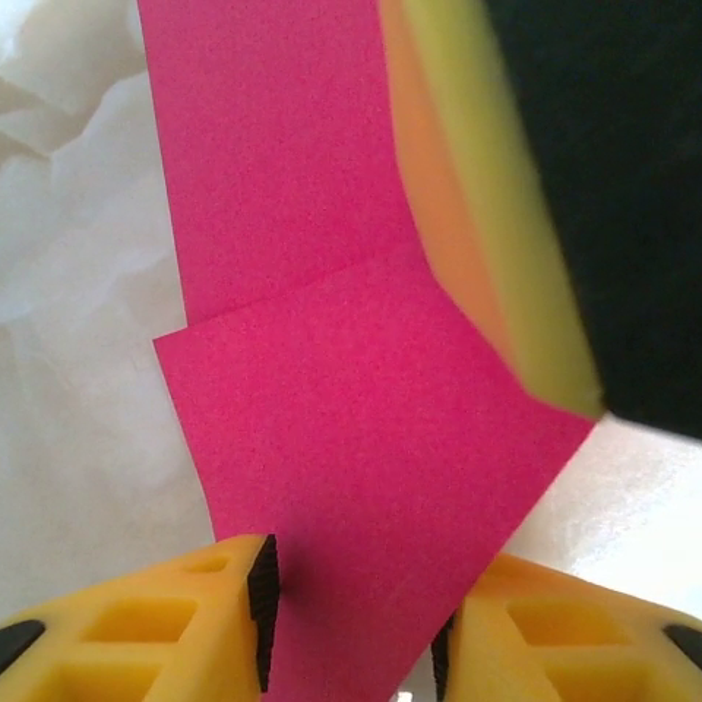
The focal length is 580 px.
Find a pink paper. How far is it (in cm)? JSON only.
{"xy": [356, 427], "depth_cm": 9.0}
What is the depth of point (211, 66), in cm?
10.6
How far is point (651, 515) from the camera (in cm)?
9.7
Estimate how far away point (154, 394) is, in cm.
10.8
